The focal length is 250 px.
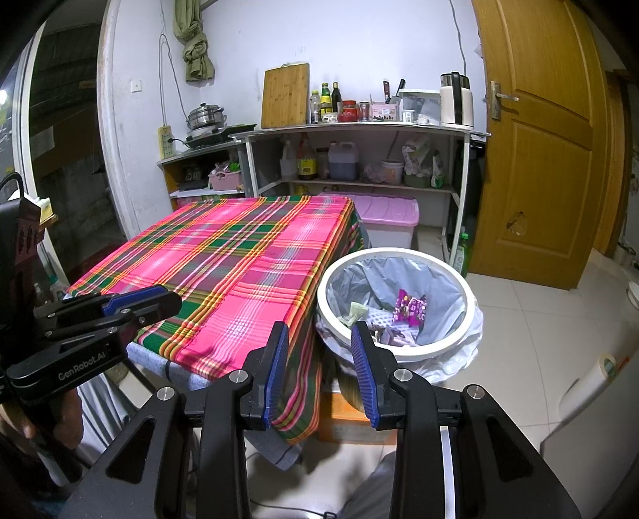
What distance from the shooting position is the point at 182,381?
0.725ft

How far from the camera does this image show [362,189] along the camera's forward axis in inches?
52.61

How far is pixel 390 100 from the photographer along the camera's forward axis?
1.091m

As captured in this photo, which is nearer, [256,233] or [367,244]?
[256,233]

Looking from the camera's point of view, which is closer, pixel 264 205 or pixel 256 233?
pixel 256 233

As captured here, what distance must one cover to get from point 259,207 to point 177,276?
0.335m

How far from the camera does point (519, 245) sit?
3.059 ft

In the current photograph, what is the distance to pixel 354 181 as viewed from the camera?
126.9 cm

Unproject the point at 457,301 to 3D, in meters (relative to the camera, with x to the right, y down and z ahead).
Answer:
(0.223, 0.053, 0.345)

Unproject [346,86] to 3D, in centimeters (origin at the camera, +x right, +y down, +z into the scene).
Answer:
(16.4, -104.8, 113.2)

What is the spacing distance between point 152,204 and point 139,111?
2.142 feet

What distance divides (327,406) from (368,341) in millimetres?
440

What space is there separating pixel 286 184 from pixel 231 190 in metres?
0.422

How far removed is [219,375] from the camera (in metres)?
0.211

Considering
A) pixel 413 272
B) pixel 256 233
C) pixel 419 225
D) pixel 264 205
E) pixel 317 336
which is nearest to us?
pixel 317 336

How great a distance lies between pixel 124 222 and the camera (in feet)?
4.010

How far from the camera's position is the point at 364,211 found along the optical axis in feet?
3.494
